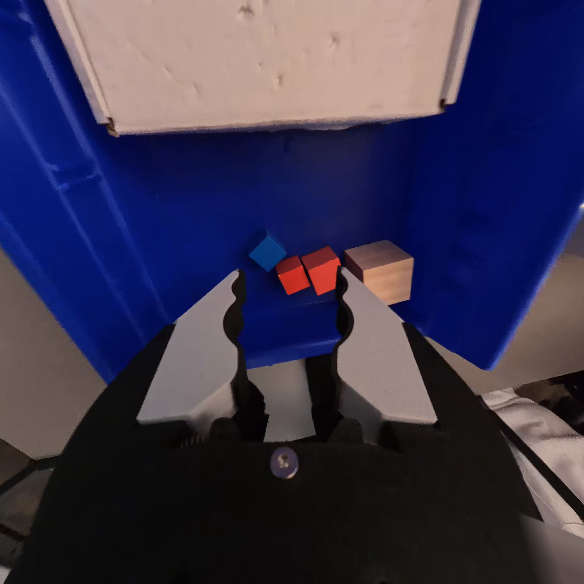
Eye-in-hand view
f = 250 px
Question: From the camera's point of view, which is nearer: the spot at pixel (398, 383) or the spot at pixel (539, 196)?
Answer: the spot at pixel (398, 383)

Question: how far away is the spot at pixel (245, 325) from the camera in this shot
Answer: around 218 mm

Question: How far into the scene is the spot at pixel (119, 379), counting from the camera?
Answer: around 72 mm

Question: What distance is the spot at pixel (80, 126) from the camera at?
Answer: around 101 mm

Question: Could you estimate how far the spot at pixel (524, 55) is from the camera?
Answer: around 108 mm

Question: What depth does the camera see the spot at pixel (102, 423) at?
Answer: around 61 mm

